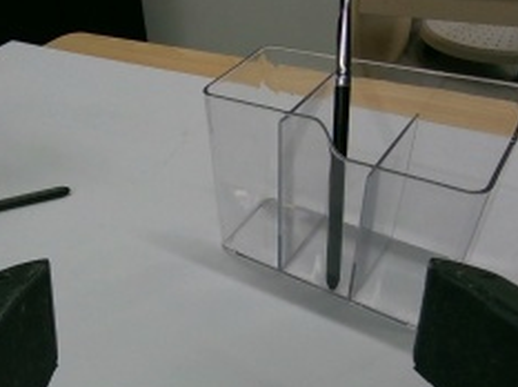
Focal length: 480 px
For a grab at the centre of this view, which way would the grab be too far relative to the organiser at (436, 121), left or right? left
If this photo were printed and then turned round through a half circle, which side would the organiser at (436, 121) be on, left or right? left
